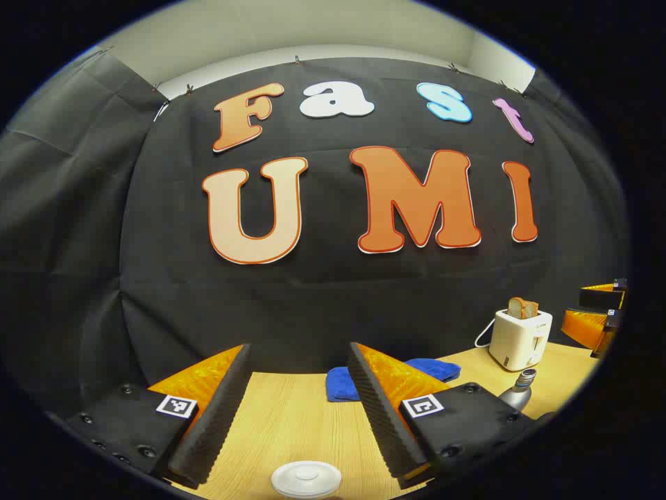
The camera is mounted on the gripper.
Need depth of the blue cloth at (340, 385) from the camera.
[a] 45.0 cm [b] 67.9 cm [c] 154.4 cm [d] 102.4 cm
=> [a]
How far is the spot at pixel (469, 290) from where the picture was taken?
[a] 39.5 cm [b] 58.1 cm
=> [b]
How far into the scene is the spot at pixel (431, 226), counting from the camera?
[a] 38.6 cm [b] 55.3 cm
=> [b]
What's the camera's distance to the spot at pixel (263, 363)?
[a] 39.5 cm [b] 19.2 cm [c] 56.5 cm [d] 27.6 cm
=> [c]
Can you estimate how far the blue cloth at (340, 385) is from the spot at pixel (247, 324)?
[a] 67.4 cm [b] 15.5 cm [c] 32.3 cm
=> [c]
Looking at this photo, what's the depth of the spot at pixel (467, 300)?
[a] 58.2 cm [b] 31.8 cm
=> [a]
depth of the spot at pixel (168, 135)
[a] 58.3 cm [b] 101.2 cm
=> [a]
